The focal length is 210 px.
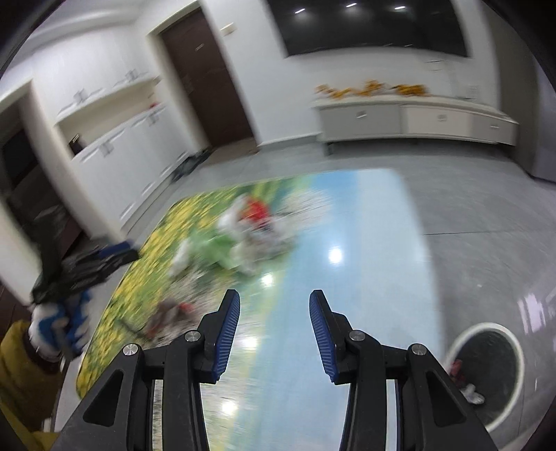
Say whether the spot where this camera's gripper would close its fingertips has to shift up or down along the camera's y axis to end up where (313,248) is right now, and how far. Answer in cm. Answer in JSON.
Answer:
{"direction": "up", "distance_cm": 2.6}

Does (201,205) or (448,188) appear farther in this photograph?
(448,188)

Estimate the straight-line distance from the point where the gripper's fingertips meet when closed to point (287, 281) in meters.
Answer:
0.145

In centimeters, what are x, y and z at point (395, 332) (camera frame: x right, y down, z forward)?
(12.5, 9.4, 18.1)

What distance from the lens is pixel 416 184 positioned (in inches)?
39.58

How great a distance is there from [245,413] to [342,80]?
187.2cm

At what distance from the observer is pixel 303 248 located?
0.994 feet

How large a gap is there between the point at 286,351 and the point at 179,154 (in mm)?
2740

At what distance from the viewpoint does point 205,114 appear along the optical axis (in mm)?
2282

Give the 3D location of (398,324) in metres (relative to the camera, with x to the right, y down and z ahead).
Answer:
(0.130, 0.087, 0.185)

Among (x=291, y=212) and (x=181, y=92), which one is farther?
(x=181, y=92)

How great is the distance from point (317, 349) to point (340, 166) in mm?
1369

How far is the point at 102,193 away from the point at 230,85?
1800 mm

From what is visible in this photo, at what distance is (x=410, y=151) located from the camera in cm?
125.5

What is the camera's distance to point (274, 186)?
0.450m

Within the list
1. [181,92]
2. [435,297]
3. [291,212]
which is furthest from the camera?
[181,92]

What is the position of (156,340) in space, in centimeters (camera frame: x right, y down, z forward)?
(-17.9, 14.9, 26.2)

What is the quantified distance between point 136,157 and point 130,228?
2.422 feet

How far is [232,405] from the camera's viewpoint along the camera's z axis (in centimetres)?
17.5

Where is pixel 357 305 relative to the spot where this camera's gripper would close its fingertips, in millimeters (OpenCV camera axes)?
(91, 34, 90)

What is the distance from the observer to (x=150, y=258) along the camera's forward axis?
0.421m

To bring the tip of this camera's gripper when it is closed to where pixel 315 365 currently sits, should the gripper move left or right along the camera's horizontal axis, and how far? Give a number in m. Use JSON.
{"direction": "right", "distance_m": 0.040}

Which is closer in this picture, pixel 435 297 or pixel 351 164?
pixel 435 297

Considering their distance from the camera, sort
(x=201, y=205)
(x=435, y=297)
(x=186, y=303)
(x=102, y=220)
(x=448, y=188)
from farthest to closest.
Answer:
1. (x=102, y=220)
2. (x=448, y=188)
3. (x=201, y=205)
4. (x=186, y=303)
5. (x=435, y=297)

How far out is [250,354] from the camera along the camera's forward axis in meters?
0.217

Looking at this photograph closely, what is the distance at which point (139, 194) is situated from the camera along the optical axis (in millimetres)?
1834

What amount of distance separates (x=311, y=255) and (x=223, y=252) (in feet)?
0.403
